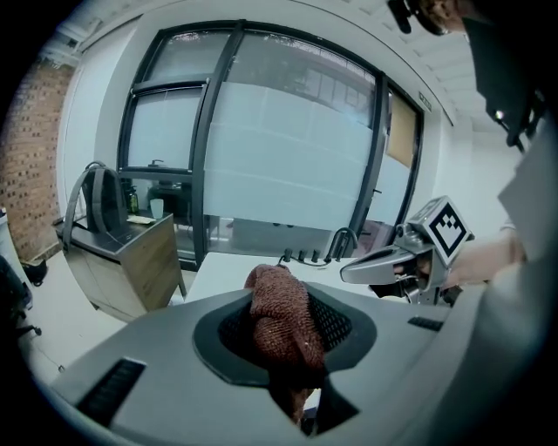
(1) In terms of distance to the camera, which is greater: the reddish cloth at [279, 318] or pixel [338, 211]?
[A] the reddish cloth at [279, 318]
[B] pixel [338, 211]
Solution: B
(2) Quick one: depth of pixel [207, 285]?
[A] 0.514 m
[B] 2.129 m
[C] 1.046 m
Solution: A
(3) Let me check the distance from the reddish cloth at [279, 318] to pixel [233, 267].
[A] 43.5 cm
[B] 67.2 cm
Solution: B
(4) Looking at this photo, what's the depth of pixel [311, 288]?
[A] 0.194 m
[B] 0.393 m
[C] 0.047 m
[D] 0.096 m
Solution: D
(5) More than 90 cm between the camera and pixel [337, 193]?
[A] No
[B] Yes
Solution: B
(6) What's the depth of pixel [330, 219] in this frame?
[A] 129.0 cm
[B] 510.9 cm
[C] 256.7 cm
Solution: A
